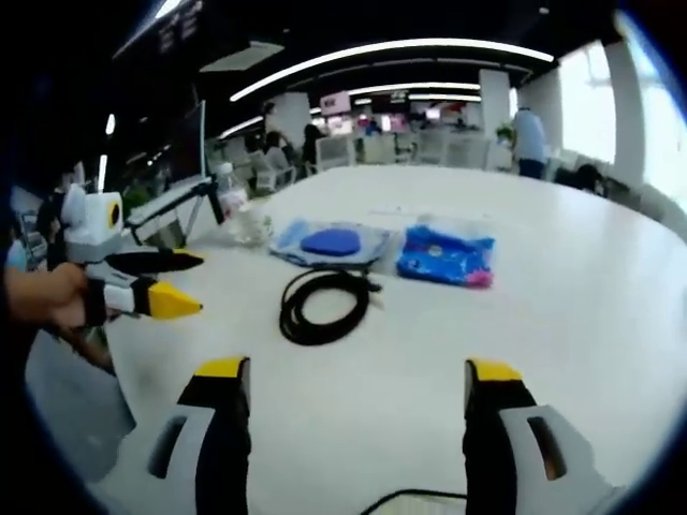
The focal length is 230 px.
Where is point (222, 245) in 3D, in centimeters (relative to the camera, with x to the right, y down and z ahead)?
(-30.8, -3.7, 46.9)

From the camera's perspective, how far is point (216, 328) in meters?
0.25

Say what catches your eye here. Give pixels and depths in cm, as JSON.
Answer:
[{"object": "dark flat screen", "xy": [186, 140], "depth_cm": 50.0}]

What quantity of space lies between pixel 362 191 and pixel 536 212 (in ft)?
1.64

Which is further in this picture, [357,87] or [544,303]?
[357,87]

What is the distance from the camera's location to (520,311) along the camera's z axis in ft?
0.69

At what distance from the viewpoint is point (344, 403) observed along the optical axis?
162 mm

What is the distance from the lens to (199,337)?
9.23 inches

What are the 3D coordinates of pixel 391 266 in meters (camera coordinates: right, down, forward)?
(0.053, 0.008, 0.320)

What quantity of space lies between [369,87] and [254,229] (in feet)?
18.22

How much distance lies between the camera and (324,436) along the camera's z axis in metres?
0.14

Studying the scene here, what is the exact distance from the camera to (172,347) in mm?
218

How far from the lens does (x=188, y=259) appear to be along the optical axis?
199 millimetres

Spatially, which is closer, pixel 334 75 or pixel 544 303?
pixel 544 303

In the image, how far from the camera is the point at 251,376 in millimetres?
190

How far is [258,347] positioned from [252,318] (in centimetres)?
5.0

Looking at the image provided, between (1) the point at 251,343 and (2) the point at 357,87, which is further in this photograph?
(2) the point at 357,87

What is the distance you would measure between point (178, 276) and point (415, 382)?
477 millimetres
